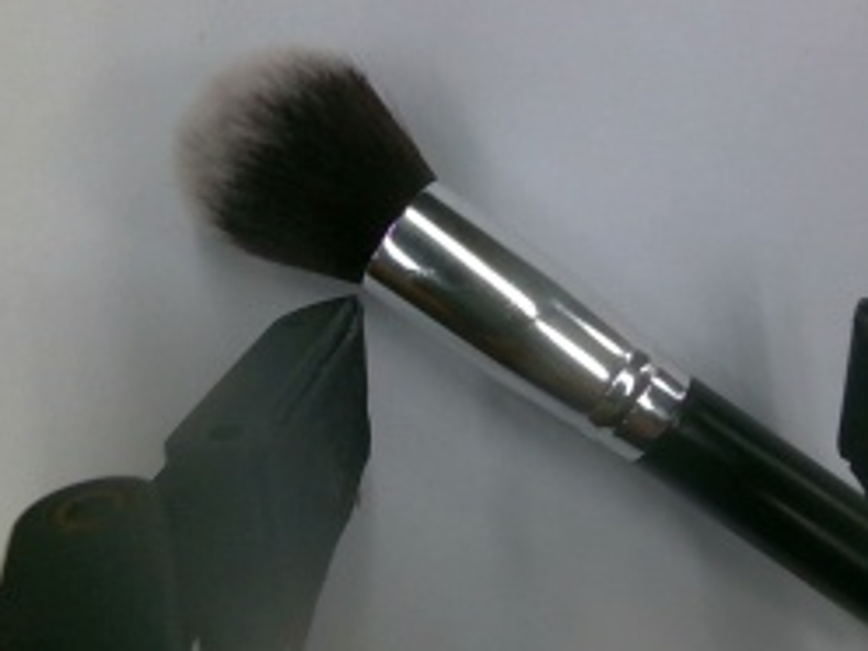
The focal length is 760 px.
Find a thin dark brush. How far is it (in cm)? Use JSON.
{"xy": [306, 166], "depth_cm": 11.6}
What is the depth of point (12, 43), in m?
0.136
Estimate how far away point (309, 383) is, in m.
0.079
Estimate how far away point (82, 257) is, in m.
0.134
